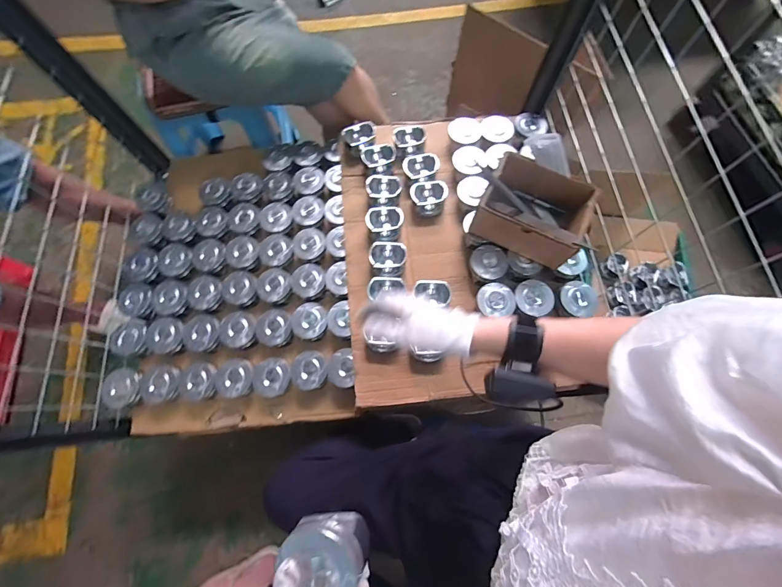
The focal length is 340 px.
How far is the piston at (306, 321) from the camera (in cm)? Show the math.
Edges: (309, 302), (310, 341)
Actual span ≈ 8.4 cm
Span in pixels = √((310 − 309)² + (341 − 302)²) = 39 px
Depth = focal length × actual span / span in pixels = 340 × 8.4 / 39 = 73.2 cm
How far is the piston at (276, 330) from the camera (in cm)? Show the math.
Edges: (273, 309), (273, 348)
Actual span ≈ 8.3 cm
Span in pixels = 348 − 309 = 39 px
Depth = focal length × actual span / span in pixels = 340 × 8.3 / 39 = 72.4 cm
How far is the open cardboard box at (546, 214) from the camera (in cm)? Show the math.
Edges: (480, 200), (585, 244)
Actual span ≈ 23.3 cm
Span in pixels = √((585 − 480)² + (244 − 200)²) = 114 px
Depth = focal length × actual span / span in pixels = 340 × 23.3 / 114 = 69.5 cm
